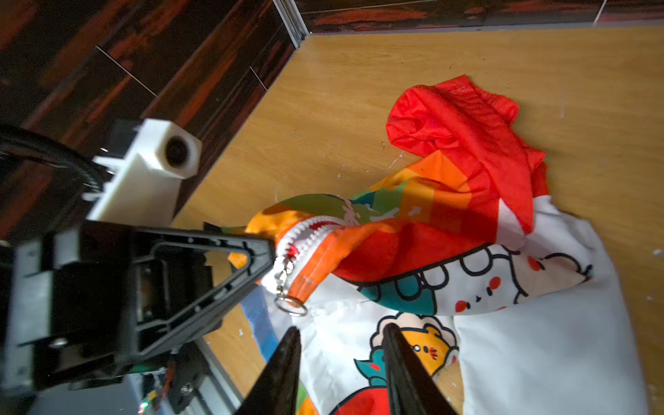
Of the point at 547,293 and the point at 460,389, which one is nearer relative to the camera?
the point at 547,293

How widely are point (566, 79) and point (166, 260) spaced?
0.518 m

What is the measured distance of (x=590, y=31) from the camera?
1.161 ft

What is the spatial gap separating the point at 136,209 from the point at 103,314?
0.064 m

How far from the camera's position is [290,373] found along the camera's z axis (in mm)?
73

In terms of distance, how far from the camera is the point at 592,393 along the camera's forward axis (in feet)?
0.650

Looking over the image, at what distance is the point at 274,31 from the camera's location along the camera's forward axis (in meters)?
0.692

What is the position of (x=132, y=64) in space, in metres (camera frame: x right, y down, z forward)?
(-0.430, -0.273, 0.482)

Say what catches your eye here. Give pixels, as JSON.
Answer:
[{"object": "thin jacket", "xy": [448, 230]}]

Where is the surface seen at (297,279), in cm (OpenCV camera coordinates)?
(-2.3, 3.9, 13.0)

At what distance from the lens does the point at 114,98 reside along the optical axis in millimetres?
478

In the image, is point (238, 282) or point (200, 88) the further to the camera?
point (200, 88)

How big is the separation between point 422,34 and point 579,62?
0.278 metres

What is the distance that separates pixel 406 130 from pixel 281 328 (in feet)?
1.055

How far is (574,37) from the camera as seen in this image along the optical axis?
0.360 metres

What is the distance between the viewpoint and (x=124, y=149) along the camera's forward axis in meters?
0.153

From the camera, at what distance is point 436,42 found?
473 millimetres

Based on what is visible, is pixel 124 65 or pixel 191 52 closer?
pixel 124 65
